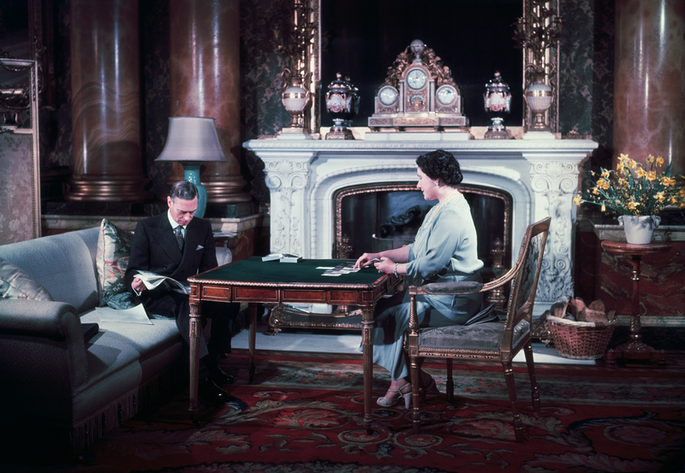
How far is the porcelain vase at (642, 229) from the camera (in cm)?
453.9
